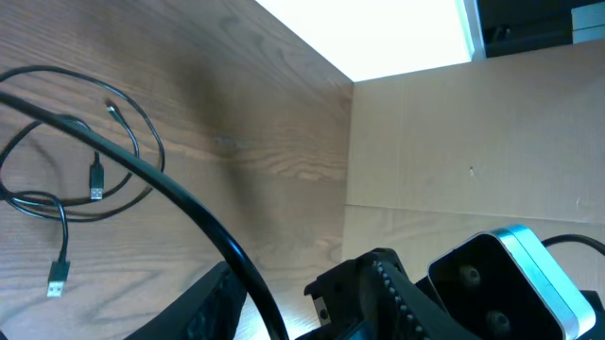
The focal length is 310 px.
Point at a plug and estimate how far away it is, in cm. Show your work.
Position in the image: (60, 267)
Edges: (53, 297), (61, 261)
Apparent size = √((61 − 53)² + (297 − 261)²) = 37 px
Physical size ≈ 4.2 cm
Depth = focal length × physical size / apparent size = 310 × 4.2 / 37 = 35.2 cm
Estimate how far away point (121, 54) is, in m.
0.421
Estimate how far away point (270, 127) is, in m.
0.686
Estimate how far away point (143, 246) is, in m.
0.448
